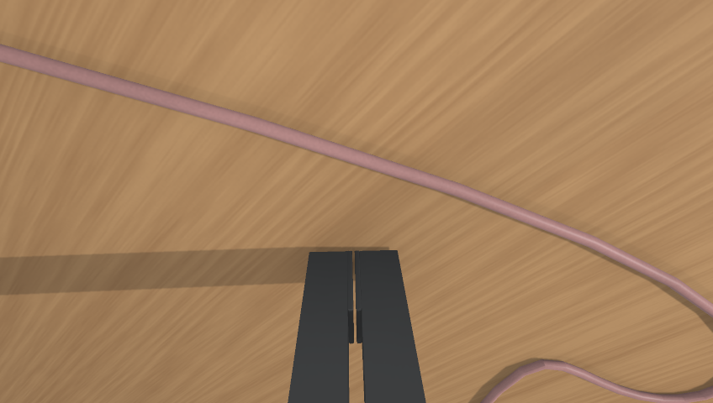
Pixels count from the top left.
- Let me know the depth of pixel <83, 308>.
Options: 7.1 centimetres | 12.0 centimetres
- 12.0 centimetres
- Any idea how far pixel <83, 308> is from pixel <255, 221>?
Options: 1.9 centimetres | 3.9 centimetres | 8.1 centimetres | 16.6 centimetres
- 8.1 centimetres
- What depth does the camera see pixel <40, 278> at?
Options: 11.1 centimetres | 15.9 centimetres
- 11.1 centimetres
- Now find how far pixel <72, 287> is from pixel <271, 361>.
Options: 7.6 centimetres | 16.2 centimetres
- 7.6 centimetres
